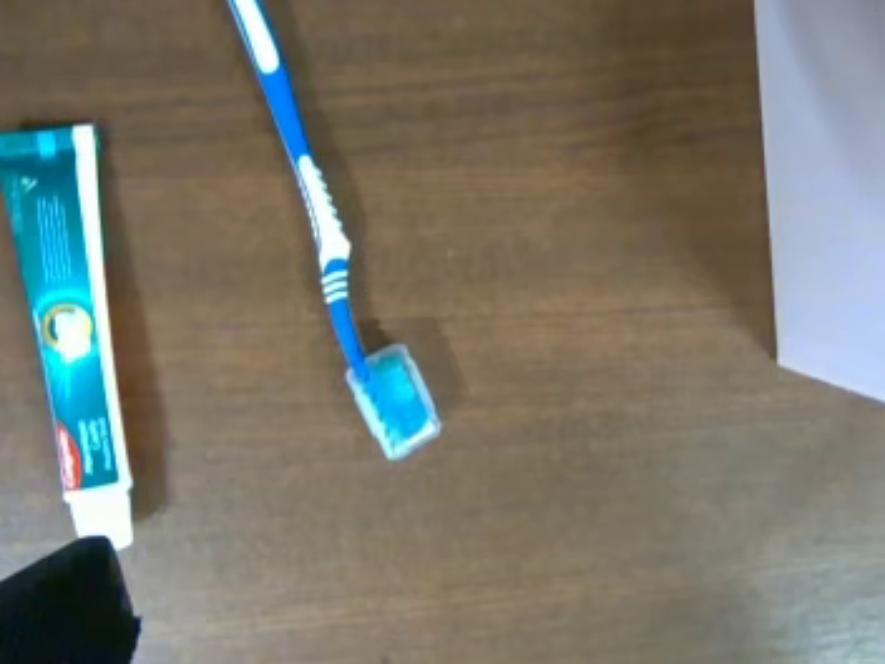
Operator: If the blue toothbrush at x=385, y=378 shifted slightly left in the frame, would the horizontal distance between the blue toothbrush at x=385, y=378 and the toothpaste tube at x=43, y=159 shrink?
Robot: yes
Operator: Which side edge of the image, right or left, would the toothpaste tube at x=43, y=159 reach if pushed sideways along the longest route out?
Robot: right
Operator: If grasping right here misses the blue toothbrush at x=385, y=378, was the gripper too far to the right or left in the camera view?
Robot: right
